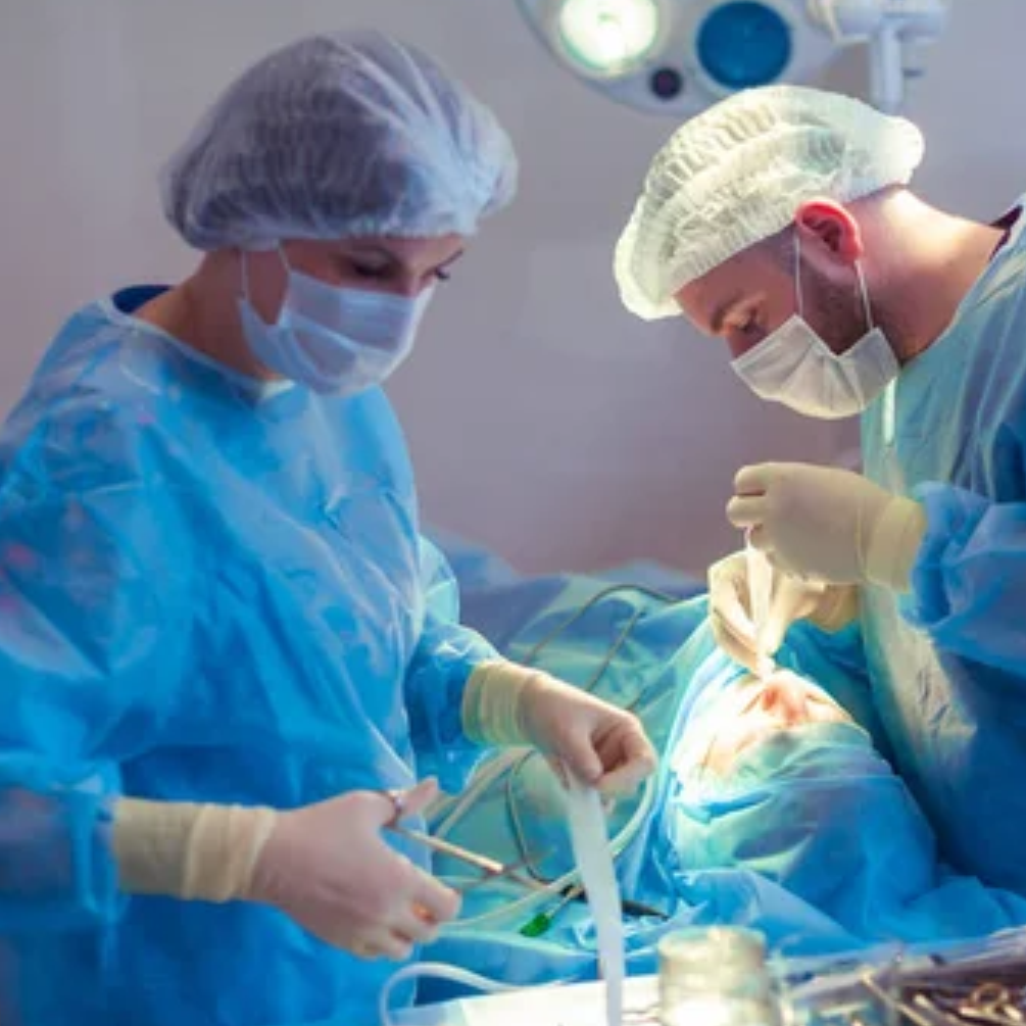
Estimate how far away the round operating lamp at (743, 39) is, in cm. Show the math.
Edge pixels: (693, 44), (793, 44)
True size ≈ 13.8 cm
Size in pixels = 793 - 693 = 100 px
Focal length ≈ 2030 px
Distance = focal length * true size / size in pixels = 2030 * 13.8 / 100 = 280.1 cm
